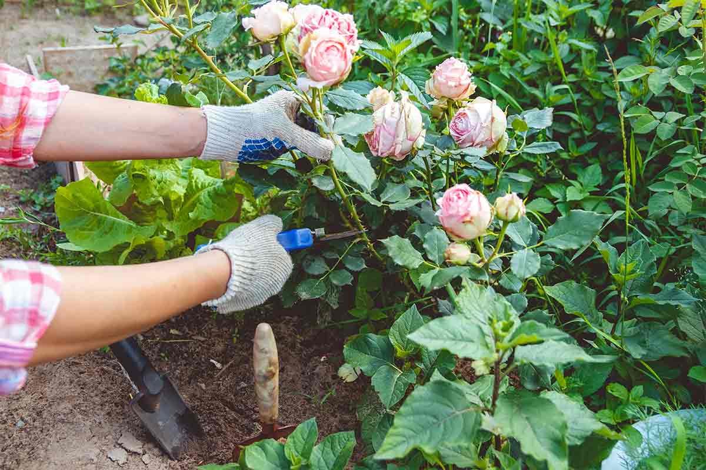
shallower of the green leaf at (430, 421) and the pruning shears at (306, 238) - the green leaf
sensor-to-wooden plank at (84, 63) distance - 1.91 metres
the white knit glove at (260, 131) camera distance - 1.21 metres
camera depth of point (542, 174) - 1.43 metres
